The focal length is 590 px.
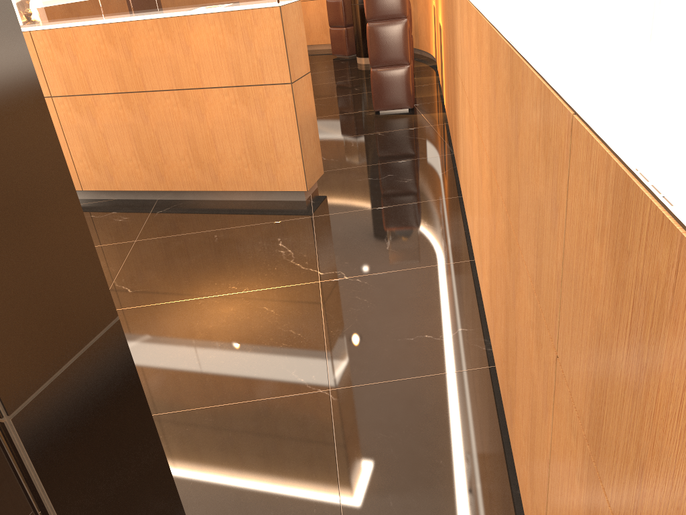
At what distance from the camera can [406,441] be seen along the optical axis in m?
2.34

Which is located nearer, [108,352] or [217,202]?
[108,352]

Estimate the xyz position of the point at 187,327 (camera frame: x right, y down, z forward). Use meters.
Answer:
(-0.85, 0.39, 3.27)

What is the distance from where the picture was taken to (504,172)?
1942 mm

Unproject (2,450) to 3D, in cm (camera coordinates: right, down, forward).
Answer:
(-74, 42, 129)

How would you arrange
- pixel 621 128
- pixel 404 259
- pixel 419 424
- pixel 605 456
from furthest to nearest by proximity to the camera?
pixel 404 259
pixel 419 424
pixel 605 456
pixel 621 128

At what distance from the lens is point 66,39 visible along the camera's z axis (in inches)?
182

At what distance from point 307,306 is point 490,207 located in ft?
4.25

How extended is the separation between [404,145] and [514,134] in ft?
13.5

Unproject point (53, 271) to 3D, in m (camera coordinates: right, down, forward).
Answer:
(-0.67, 0.03, 1.38)

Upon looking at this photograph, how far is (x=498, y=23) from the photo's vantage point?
1941 mm

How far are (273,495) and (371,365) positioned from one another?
0.82m

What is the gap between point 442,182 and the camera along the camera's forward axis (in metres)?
4.79

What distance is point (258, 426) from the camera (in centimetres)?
252

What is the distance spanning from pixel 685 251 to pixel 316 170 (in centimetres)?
430

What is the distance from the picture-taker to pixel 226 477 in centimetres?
229

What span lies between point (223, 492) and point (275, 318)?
1.17 metres

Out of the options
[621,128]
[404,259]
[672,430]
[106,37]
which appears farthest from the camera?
[106,37]

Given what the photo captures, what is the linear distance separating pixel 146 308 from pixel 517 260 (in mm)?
2446

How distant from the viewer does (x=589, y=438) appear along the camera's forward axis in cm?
102

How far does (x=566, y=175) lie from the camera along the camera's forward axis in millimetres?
1090

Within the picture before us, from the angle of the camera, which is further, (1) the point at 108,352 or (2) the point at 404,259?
(2) the point at 404,259

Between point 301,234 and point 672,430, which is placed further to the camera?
point 301,234
